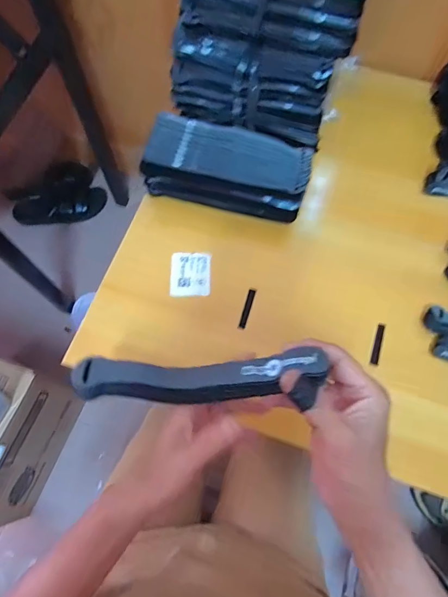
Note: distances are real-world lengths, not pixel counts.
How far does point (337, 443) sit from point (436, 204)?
523 mm

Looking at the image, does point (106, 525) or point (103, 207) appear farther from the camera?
point (103, 207)

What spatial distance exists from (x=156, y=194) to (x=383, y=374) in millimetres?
449

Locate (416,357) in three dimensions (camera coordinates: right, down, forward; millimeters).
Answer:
(303, 93, 592)

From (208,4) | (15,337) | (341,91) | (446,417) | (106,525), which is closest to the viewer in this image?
(106,525)

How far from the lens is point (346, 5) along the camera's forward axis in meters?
0.404

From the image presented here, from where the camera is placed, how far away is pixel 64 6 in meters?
0.666

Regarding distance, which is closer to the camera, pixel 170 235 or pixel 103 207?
pixel 170 235

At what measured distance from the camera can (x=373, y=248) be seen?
2.220 ft

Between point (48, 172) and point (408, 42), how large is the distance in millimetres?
886

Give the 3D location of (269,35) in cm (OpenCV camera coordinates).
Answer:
(5.4, -31.1, 44.5)

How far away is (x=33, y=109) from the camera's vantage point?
102.6 centimetres

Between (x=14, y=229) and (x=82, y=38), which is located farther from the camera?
(x=14, y=229)

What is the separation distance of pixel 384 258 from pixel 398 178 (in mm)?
139

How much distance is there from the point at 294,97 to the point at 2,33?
0.452 meters

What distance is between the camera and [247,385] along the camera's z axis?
0.909ft

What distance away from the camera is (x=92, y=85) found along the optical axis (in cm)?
81.4

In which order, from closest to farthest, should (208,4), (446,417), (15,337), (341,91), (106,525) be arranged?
(106,525)
(208,4)
(446,417)
(341,91)
(15,337)

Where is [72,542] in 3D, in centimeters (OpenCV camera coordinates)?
(-10.9, 17.6, 27.2)

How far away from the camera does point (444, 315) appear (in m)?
0.445

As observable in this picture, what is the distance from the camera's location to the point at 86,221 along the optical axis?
1091mm

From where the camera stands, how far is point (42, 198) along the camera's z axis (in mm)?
1030

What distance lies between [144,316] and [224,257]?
142mm
